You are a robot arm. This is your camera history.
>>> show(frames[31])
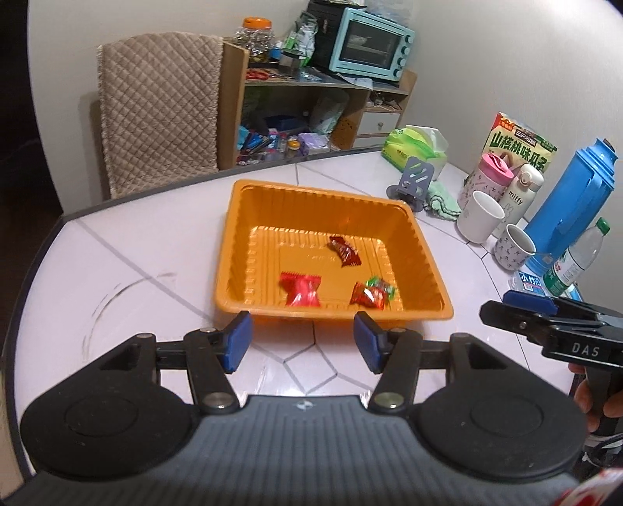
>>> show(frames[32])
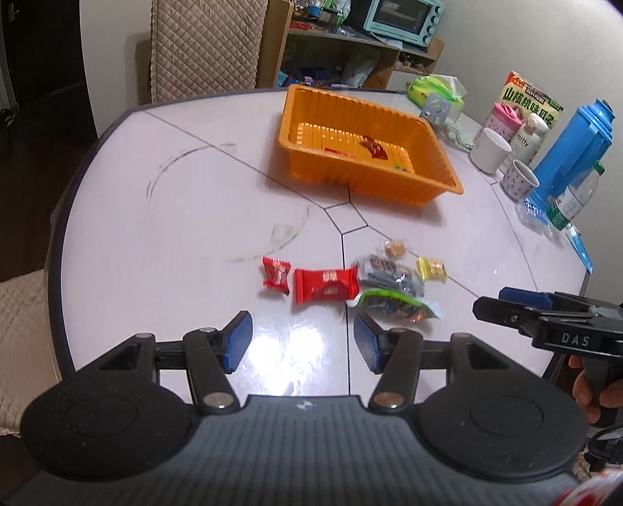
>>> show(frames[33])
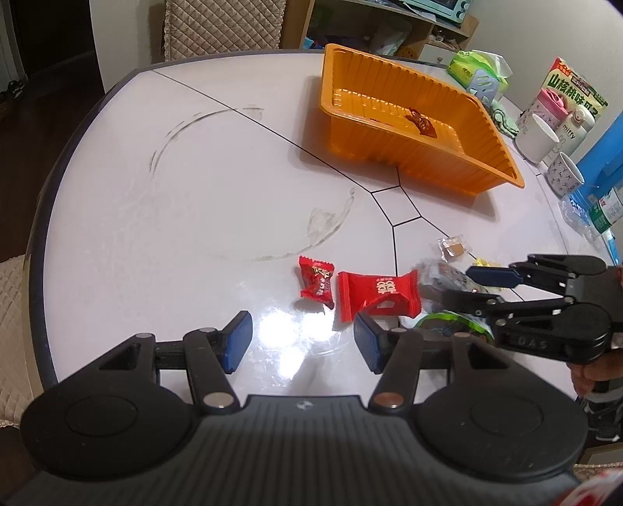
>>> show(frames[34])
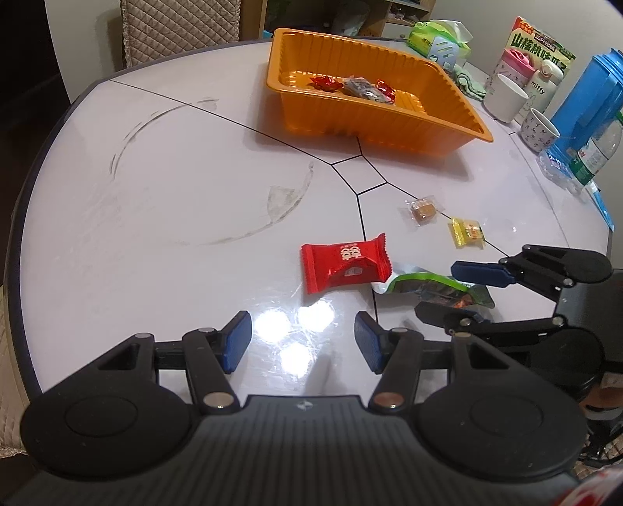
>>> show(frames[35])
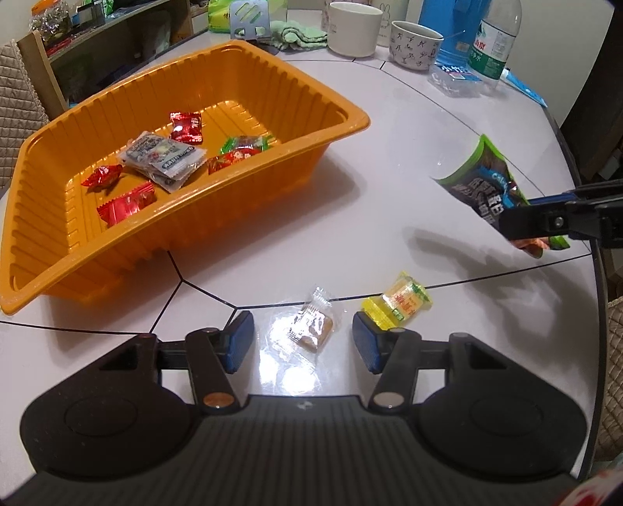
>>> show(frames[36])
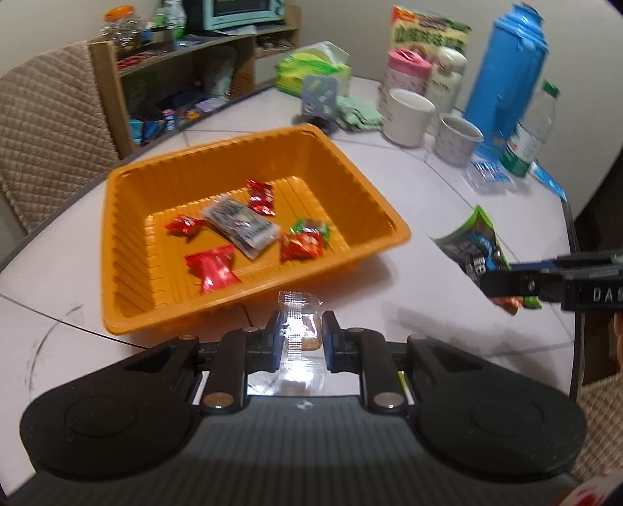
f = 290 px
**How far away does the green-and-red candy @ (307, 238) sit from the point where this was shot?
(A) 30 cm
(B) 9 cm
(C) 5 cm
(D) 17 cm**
A

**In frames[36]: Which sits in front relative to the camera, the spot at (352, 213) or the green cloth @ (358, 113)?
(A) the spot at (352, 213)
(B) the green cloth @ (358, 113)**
A

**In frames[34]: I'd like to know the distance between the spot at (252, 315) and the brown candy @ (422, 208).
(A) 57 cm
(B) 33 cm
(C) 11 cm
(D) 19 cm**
D

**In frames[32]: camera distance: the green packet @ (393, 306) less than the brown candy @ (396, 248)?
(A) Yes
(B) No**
A

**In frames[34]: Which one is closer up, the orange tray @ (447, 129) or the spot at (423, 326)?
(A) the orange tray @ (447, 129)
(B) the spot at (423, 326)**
B

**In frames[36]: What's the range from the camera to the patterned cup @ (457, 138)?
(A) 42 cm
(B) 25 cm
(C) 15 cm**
A

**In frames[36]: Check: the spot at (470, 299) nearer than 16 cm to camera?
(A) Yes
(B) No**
B

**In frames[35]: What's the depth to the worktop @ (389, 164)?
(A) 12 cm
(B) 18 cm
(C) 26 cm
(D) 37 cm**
C

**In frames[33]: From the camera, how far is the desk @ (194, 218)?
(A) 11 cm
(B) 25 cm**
B

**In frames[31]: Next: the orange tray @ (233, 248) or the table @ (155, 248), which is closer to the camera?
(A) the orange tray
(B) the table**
A

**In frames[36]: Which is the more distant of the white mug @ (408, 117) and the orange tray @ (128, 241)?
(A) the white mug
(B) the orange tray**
A

